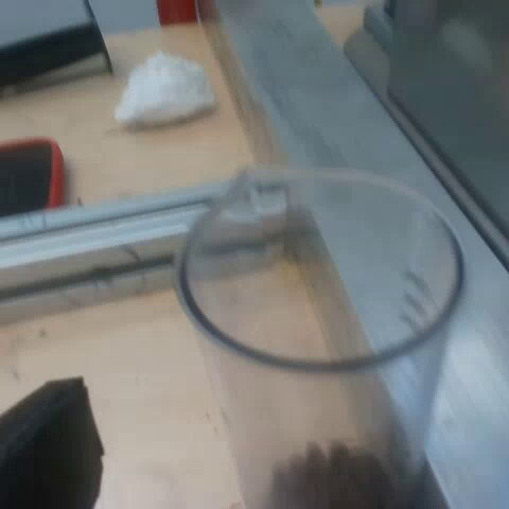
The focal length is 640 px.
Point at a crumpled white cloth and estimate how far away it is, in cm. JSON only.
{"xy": [167, 90], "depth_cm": 35.2}
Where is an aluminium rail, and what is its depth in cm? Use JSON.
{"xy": [67, 228], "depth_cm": 26.0}
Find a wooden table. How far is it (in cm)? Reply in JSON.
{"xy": [87, 361], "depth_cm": 24.5}
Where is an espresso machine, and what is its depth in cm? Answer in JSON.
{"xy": [469, 117], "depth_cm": 22.6}
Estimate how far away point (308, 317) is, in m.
0.257
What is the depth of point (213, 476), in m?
0.208
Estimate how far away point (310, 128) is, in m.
0.268
